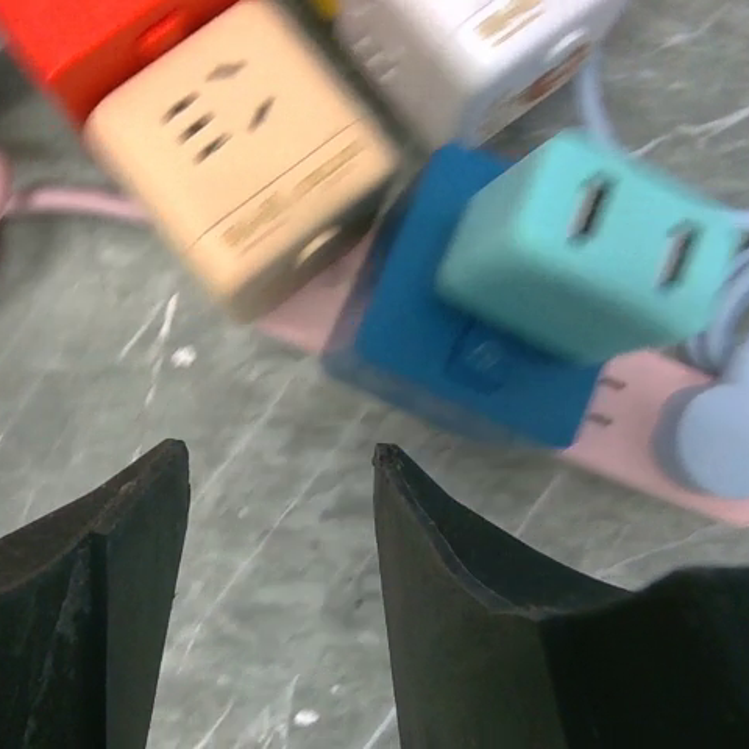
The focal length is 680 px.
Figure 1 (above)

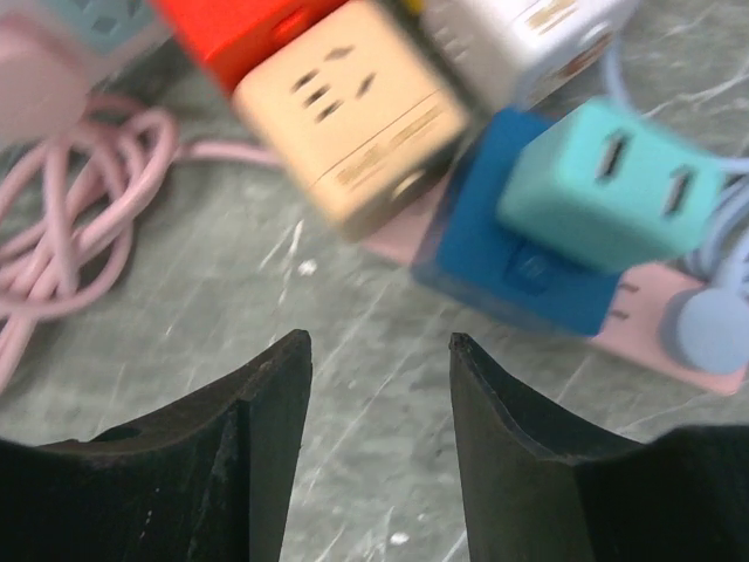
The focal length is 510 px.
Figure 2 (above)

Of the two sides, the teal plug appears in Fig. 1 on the right.
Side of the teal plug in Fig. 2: right.
